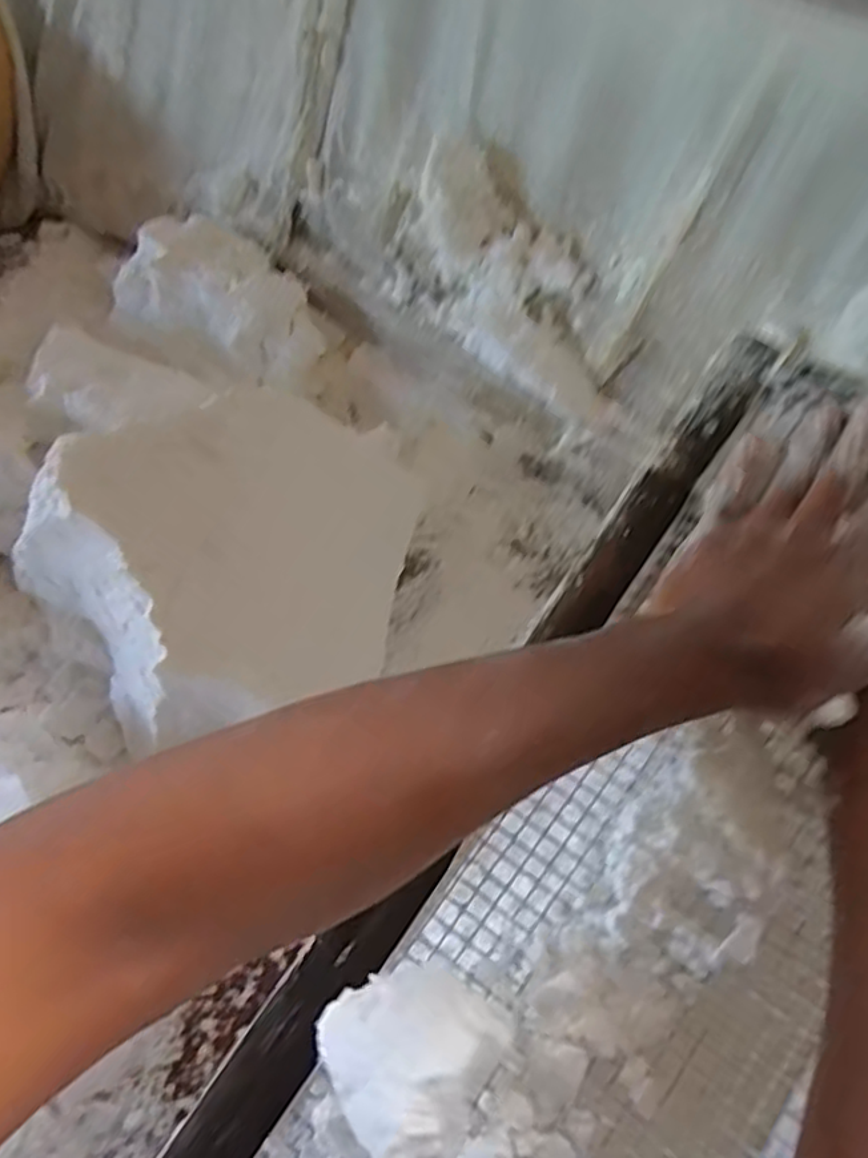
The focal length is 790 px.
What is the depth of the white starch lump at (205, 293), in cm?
78.4
